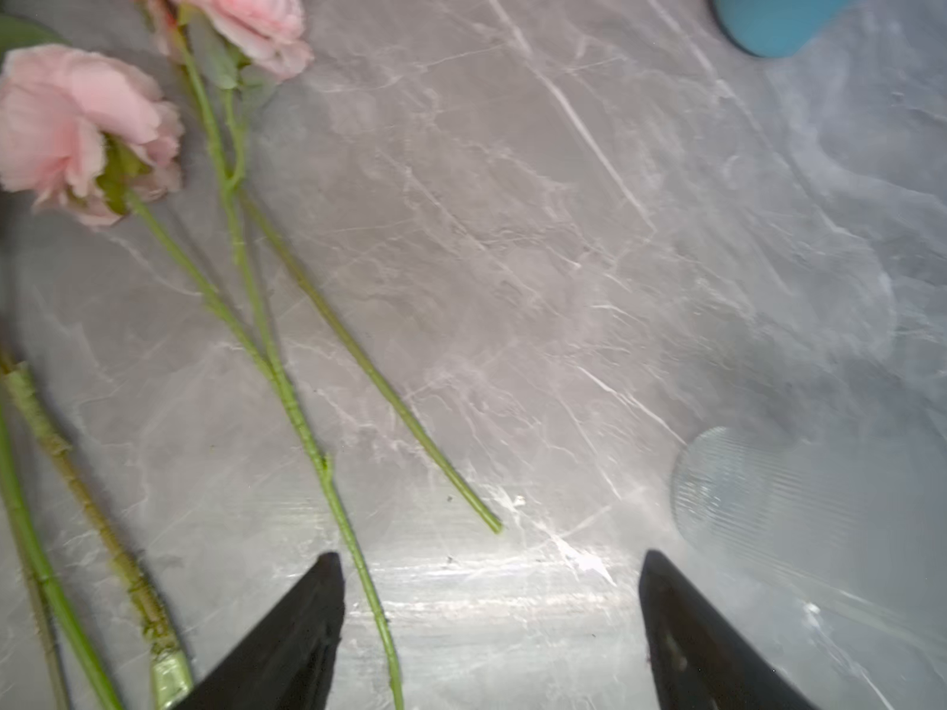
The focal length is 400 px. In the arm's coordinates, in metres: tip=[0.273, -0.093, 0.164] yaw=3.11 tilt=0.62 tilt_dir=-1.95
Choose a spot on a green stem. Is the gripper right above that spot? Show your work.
Green stem: pixel (20, 519)
Spot straight below the gripper: (428, 467)
Gap right in the picture ≈ -0.194 m
Gap up in the picture ≈ -0.014 m
Picture right, in the arm's axes = (cos(yaw), sin(yaw)) = (cos(3.11), sin(3.11)) = (-1.000, 0.032)
Picture up, in the arm's axes = (-sin(yaw), cos(yaw)) = (-0.032, -1.000)
Move = gap right × picture right + gap up × picture up = -0.194 × (-1.000, 0.032) + (-0.014) × (-0.032, -1.000) = (0.194, 0.008) m
Goal = tip + move = (0.273, -0.093) + (0.194, 0.008) = (0.467, -0.085) m
Length of the move = √(0.194² + 0.008²) = 0.194 m
Lined up (within 0.02 m)? 0.194 ≥ 0.02, so no
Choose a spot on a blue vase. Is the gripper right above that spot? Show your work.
Blue vase: pixel (770, 28)
Spot straight below the gripper: (428, 467)
Gap right in the picture ≈ 0.252 m
Gap up in the picture ≈ 0.302 m
Picture right, in the arm's axes = (cos(yaw), sin(yaw)) = (cos(3.11), sin(3.11)) = (-1.000, 0.032)
Picture up, in the arm's axes = (-sin(yaw), cos(yaw)) = (-0.032, -1.000)
Move = gap right × picture right + gap up × picture up = 0.252 × (-1.000, 0.032) + 0.302 × (-0.032, -1.000) = (-0.262, -0.294) m
Goal = tip + move = (0.273, -0.093) + (-0.262, -0.294) = (0.011, -0.387) m
Length of the move = √((-0.262)² + (-0.294)²) = 0.394 m
Lined up (within 0.02 m)? 0.394 ≥ 0.02, so no
